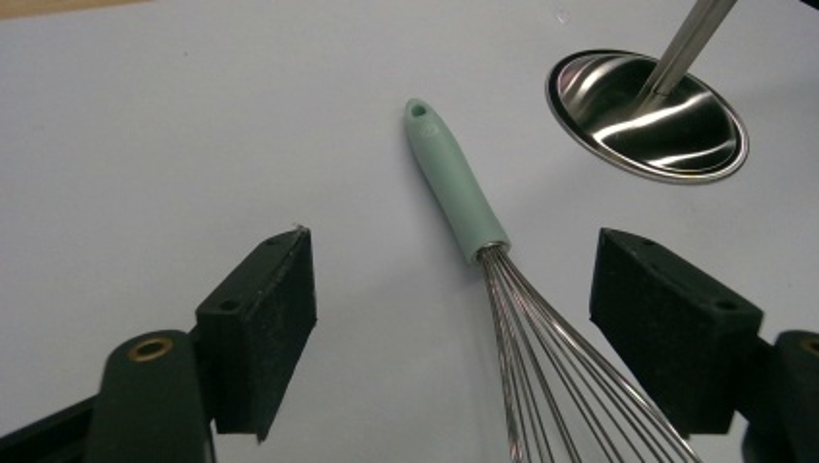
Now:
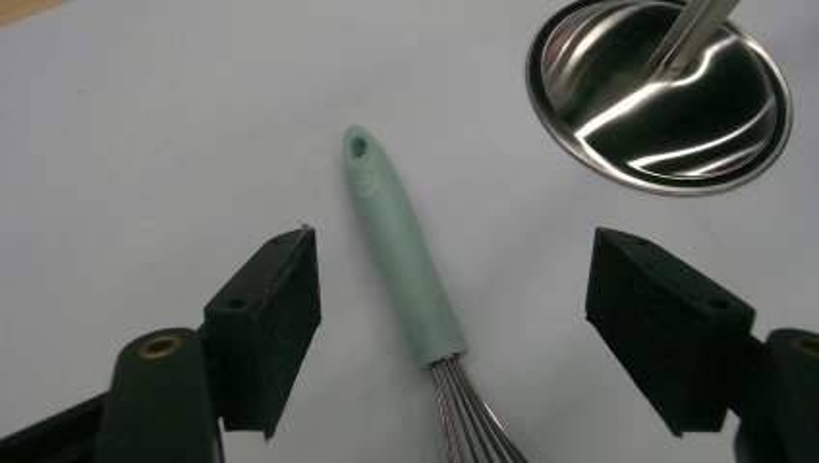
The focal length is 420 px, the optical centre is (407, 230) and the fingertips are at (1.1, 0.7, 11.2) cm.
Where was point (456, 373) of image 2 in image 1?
[504, 257]
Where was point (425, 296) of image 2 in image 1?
[474, 202]
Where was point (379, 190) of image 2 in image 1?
[438, 133]
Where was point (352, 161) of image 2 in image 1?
[413, 118]
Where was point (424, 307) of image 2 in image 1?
[472, 209]
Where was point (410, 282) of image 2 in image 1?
[461, 194]
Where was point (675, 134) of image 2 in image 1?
[664, 140]
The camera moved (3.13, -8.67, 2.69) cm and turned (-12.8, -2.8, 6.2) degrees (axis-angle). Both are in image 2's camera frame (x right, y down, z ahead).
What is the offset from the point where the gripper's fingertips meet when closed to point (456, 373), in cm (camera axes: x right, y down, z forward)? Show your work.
In image 1: (504, 257)
Lens distortion: small
With the camera's turn undone = (504, 257) rotated by (12.8, 2.8, -6.2) degrees = (525, 150)
Shift in y = 150 − 373 = -223 px
Pixels from centre = 150 − 230 = -80 px
Depth = (focal length × move down − pixels from centre × move ahead) / shift = (420 × (-8.67) − (-80) × 2.69) / (-223) = (-3641.4 − (-215.2)) / (-223) = -3426.2 / (-223) = 15.4 cm
Right of the camera = (x − centre x) × depth / focal length = (456 − 407) × 15.4 / 420 = 1.8 cm
Down from the camera = (y − centre y) × depth / focal length = (373 − 230) × 15.4 / 420 = 5.2 cm
From the fingertips = (right, down, depth) − fingertips = (1.8, 5.2, 15.4) − (1.1, 0.7, 11.2) = (0.7, 4.5, 4.2) cm
Between the fingers? no
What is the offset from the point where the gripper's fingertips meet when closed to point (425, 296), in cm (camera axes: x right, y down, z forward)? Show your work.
In image 1: (474, 202)
Lens distortion: small
With the camera's turn undone = (474, 202) rotated by (12.8, 2.8, -6.2) degrees = (490, 95)
Shift in y = 95 − 296 = -201 px
Pixels from centre = 95 − 230 = -135 px
Depth = (focal length × move down − pixels from centre × move ahead) / shift = (420 × (-8.67) − (-135) × 2.69) / (-201) = (-3641.4 − (-363.15)) / (-201) = -3278.25 / (-201) = 16.3 cm
Right of the camera = (x − centre x) × depth / focal length = (425 − 407) × 16.3 / 420 = 0.7 cm
Down from the camera = (y − centre y) × depth / focal length = (296 − 230) × 16.3 / 420 = 2.6 cm
From the fingertips = (right, down, depth) − fingertips = (0.7, 2.6, 16.3) − (1.1, 0.7, 11.2) = (-0.4, 1.9, 5.1) cm
Between the fingers? no
